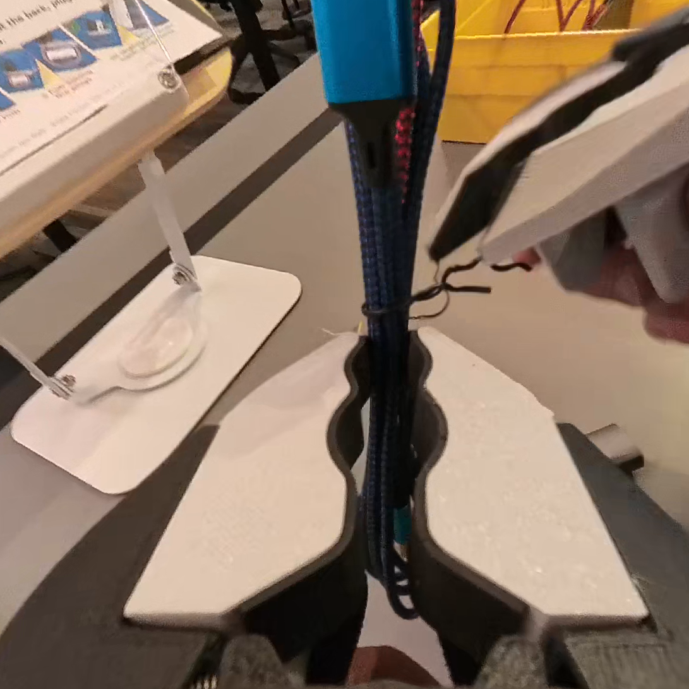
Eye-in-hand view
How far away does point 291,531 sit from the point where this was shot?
73 mm

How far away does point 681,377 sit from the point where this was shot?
284 mm

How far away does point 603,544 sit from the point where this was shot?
66 mm

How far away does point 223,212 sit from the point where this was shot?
581 mm

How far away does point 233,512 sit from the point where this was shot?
77 mm

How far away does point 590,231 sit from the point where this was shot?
169 mm

